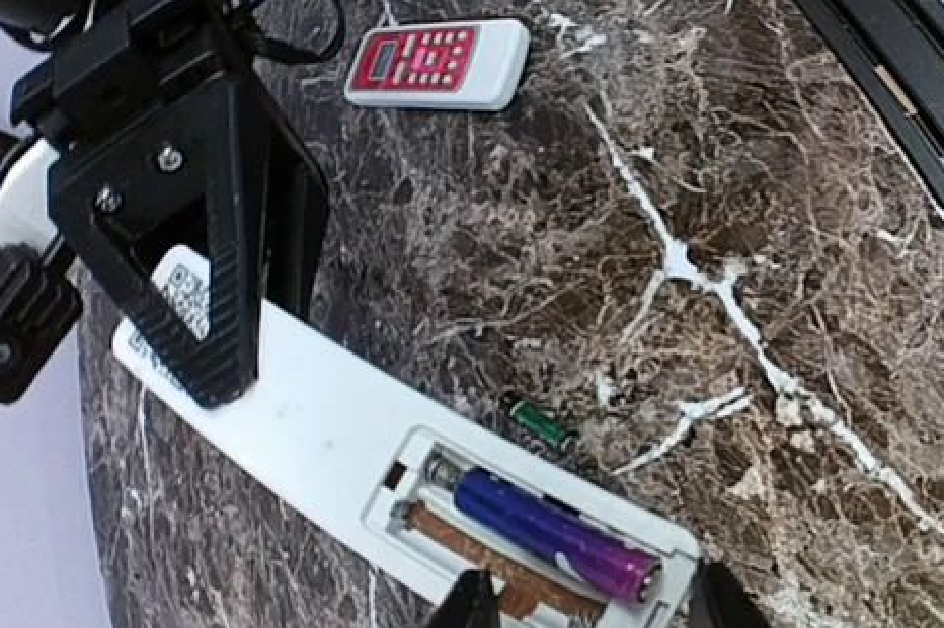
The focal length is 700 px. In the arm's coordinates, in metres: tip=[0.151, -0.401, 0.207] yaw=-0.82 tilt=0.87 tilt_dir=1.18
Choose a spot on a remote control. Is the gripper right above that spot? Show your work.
Remote control: at (292, 387)
Where the gripper would land: (640, 578)
Gap right in the picture ≈ -0.073 m
Gap up in the picture ≈ 0.035 m
Picture right, in the arm's axes = (cos(yaw), sin(yaw)) = (cos(-0.82), sin(-0.82)) = (0.682, -0.731)
Picture up, in the arm's axes = (-sin(yaw), cos(yaw)) = (0.731, 0.682)
Move = gap right × picture right + gap up × picture up = -0.073 × (0.682, -0.731) + 0.035 × (0.731, 0.682) = (-0.024, 0.077) m
Goal = tip + move = (0.151, -0.401) + (-0.024, 0.077) = (0.127, -0.324) m
Distance to move = √((-0.024)² + 0.077²) = 0.081 m
Lined up (within 0.02 m)? 0.081 ≥ 0.02, so no
